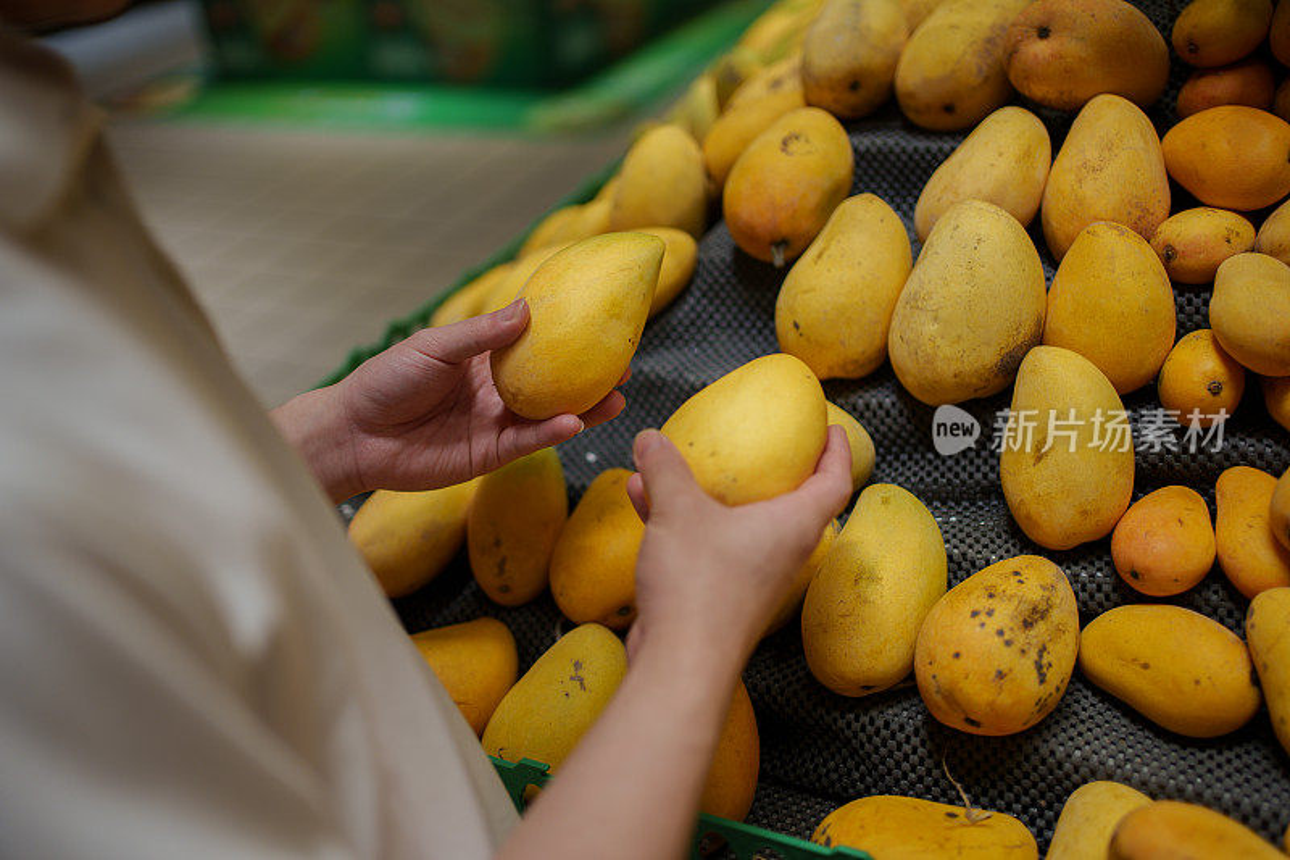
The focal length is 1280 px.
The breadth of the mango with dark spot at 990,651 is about 7.9 cm.
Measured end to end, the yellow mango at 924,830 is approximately 10.7 cm.
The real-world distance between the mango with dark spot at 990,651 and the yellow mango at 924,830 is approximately 9.5 cm.
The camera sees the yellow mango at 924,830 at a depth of 63.8 cm.
